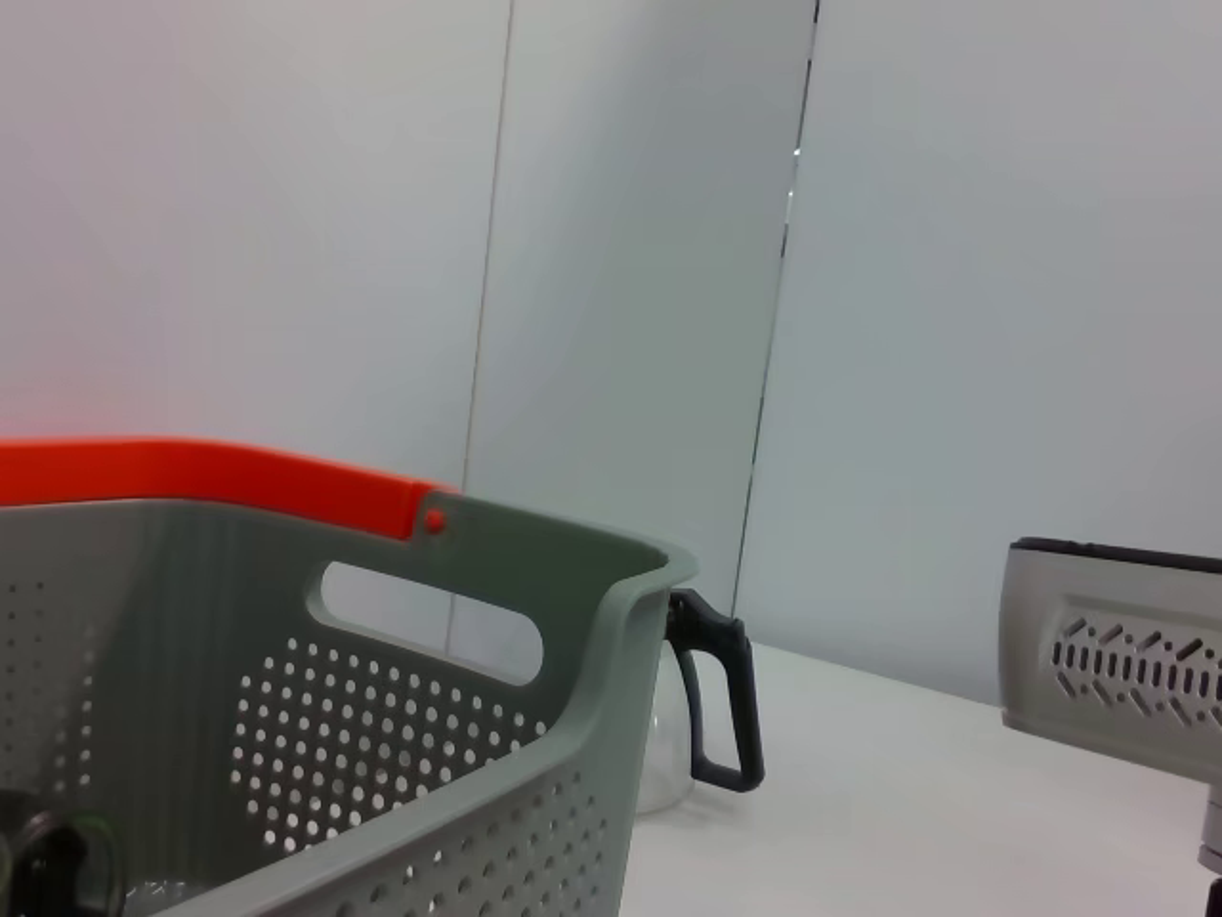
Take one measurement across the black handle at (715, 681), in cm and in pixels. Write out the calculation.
Physical size ~ 10.4 cm
Edge pixels: (701, 599), (735, 789)
Size in pixels = sqrt((735 - 701)**2 + (789 - 599)**2) = 193 px
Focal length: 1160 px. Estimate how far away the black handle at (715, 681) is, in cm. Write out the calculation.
Distance = focal length * physical size / size in pixels = 1160 * 10.4 / 193 = 62.5 cm
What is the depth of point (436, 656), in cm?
43.7
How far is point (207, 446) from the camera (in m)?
0.472
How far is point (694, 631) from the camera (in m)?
0.615
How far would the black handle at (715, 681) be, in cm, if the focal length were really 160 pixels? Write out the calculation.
Distance = focal length * physical size / size in pixels = 160 * 10.4 / 193 = 8.6 cm
